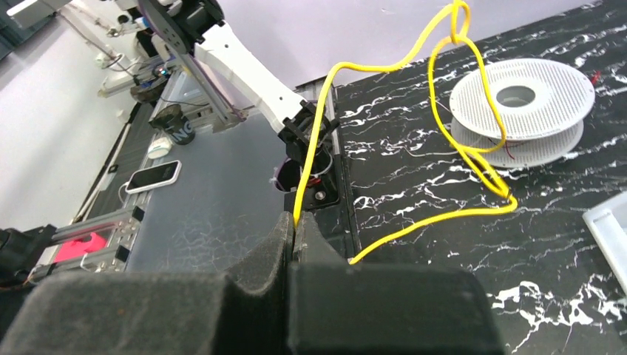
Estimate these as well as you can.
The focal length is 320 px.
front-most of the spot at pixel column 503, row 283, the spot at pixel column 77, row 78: The spot at pixel column 503, row 283
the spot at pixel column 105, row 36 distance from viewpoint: 1196 mm
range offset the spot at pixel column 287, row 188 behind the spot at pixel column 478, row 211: 175 mm
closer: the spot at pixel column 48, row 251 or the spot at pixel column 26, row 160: The spot at pixel column 48, row 251
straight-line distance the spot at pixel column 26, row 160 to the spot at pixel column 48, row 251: 1645 mm
